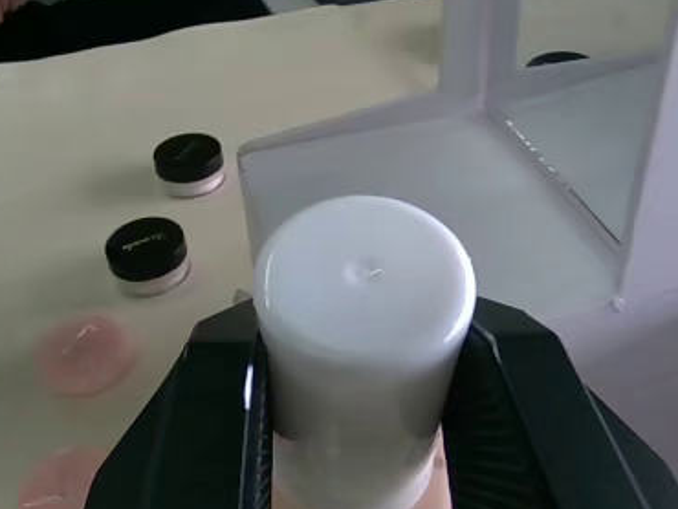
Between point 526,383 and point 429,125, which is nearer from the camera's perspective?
point 526,383

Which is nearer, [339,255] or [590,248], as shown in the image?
[339,255]

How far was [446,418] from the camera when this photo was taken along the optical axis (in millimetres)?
92

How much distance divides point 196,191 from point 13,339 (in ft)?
0.563

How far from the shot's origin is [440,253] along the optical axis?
0.086m

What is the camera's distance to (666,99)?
0.669ft

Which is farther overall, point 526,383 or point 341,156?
point 341,156

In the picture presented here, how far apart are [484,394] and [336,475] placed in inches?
1.02

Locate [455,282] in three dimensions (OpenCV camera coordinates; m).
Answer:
(0.013, 0.003, 0.083)

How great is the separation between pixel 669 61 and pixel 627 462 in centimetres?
16.2

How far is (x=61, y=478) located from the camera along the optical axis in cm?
34.9

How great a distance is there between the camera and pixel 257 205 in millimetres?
325

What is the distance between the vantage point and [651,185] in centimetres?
22.5

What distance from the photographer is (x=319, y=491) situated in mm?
98

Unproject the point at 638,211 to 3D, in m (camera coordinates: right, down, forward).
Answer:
(0.093, -0.013, 0.231)

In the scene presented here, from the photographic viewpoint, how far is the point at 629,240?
24.0 centimetres

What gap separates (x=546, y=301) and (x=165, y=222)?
28.1 centimetres

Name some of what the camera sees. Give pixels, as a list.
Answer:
- seated person [17,2]
